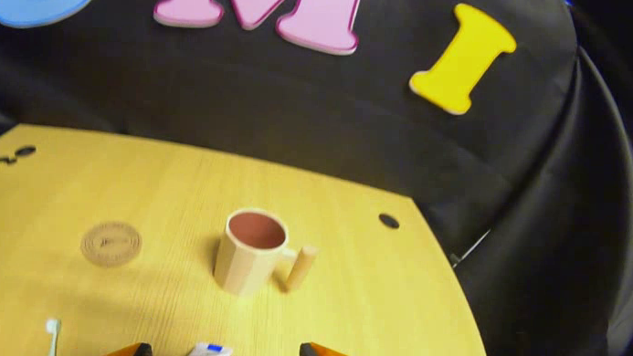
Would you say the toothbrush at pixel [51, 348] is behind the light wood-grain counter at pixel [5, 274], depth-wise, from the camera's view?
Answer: nope
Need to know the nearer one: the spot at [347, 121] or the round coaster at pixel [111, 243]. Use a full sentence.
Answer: From the camera's viewpoint, the closer of the spot at [347, 121] and the round coaster at pixel [111, 243] is the round coaster at pixel [111, 243].
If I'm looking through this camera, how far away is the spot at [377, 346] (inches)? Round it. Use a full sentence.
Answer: Along the camera's viewing axis, the spot at [377, 346] is 13 inches out.
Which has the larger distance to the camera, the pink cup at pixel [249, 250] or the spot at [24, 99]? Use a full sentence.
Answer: Between the spot at [24, 99] and the pink cup at pixel [249, 250], the one that lies farther from the camera is the spot at [24, 99].
